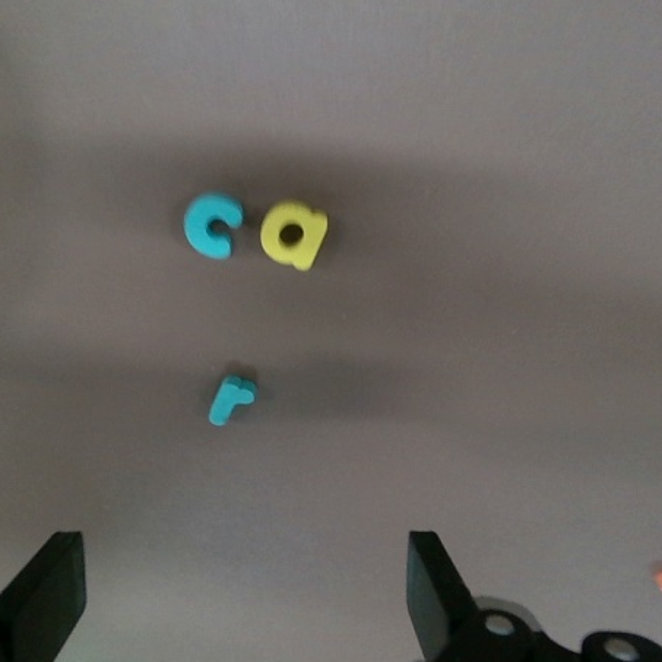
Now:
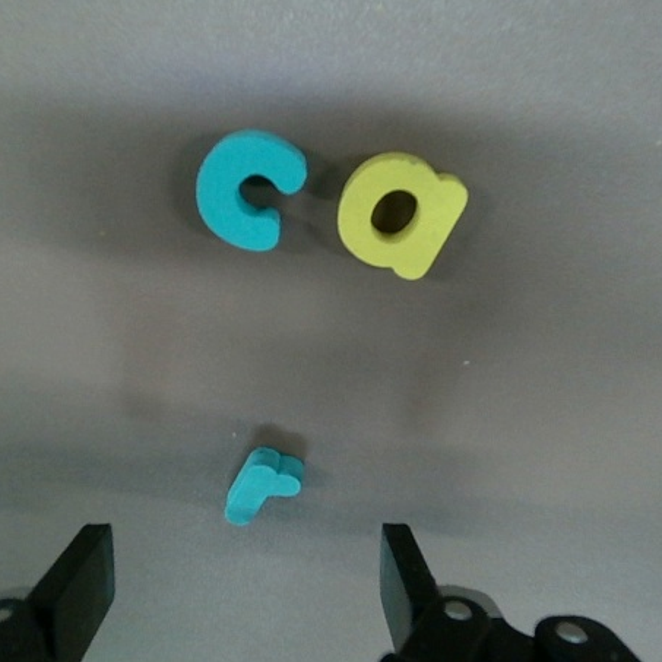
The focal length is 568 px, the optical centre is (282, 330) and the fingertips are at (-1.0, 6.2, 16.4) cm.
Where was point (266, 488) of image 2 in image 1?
[234, 399]
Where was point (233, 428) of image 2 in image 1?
[211, 364]
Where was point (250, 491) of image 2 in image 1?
[224, 401]
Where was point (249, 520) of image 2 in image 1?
[225, 421]
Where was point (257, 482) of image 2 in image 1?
[228, 395]
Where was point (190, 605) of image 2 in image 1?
[188, 486]
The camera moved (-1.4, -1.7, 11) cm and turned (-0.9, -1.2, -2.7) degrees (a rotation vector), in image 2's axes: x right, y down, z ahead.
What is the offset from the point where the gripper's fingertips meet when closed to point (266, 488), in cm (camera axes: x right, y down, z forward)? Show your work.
Same point in image 1: (234, 399)
Lens distortion: small
Without the rotation = (234, 399) rotated by (0.9, 1.2, 2.7) degrees = (243, 388)
Disparity in y = 388 − 488 = -100 px
Pixels from centre = 388 − 330 = 58 px
Depth = (focal length × move down − pixels from centre × move ahead) ÷ disparity = (568 × (-1.7) − 58 × 11) ÷ (-100) = (-965.6 − 638) ÷ (-100) = -1603.6 ÷ (-100) = 16.0 cm
Right of the camera = (x − centre x) × depth ÷ focal length = (266 − 282) × 16.0 ÷ 568 = -0.5 cm
Down from the camera = (y − centre y) × depth ÷ focal length = (488 − 330) × 16.0 ÷ 568 = 4.5 cm
From the fingertips = (right, down, depth) − fingertips = (-0.5, 4.5, 16.0) − (-1.0, 6.2, 16.4) = (0.5, -1.7, -0.4) cm
Between the fingers? maybe
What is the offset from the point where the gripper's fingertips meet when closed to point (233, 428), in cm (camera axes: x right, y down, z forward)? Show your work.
Same point in image 1: (211, 364)
Lens distortion: small
Without the rotation = (211, 364) rotated by (0.9, 1.2, 2.7) degrees = (222, 352)
Disparity in y = 352 − 428 = -76 px
Pixels from centre = 352 − 330 = 22 px
Depth = (focal length × move down − pixels from centre × move ahead) ÷ disparity = (568 × (-1.7) − 22 × 11) ÷ (-76) = (-965.6 − 242) ÷ (-76) = -1207.6 ÷ (-76) = 15.9 cm
Right of the camera = (x − centre x) × depth ÷ focal length = (233 − 282) × 15.9 ÷ 568 = -1.4 cm
Down from the camera = (y − centre y) × depth ÷ focal length = (428 − 330) × 15.9 ÷ 568 = 2.7 cm
From the fingertips = (right, down, depth) − fingertips = (-1.4, 2.7, 15.9) − (-1.0, 6.2, 16.4) = (-0.4, -3.5, -0.5) cm
Between the fingers? no
